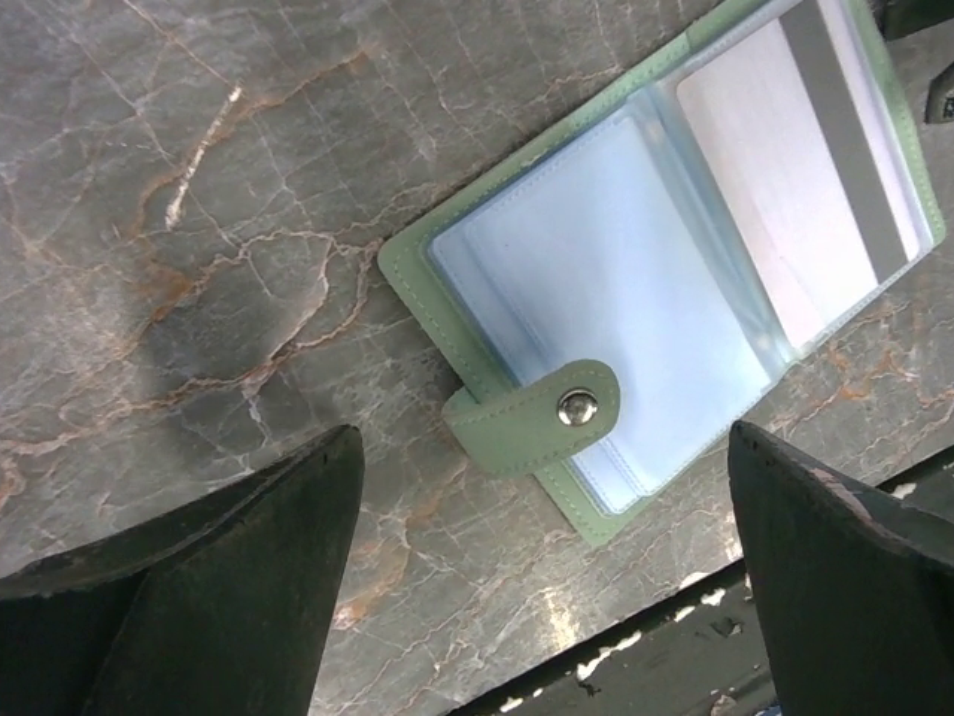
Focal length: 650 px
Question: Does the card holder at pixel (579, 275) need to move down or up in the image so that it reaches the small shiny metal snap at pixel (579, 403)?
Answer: down

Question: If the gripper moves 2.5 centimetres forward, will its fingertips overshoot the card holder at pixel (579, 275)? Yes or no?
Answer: no

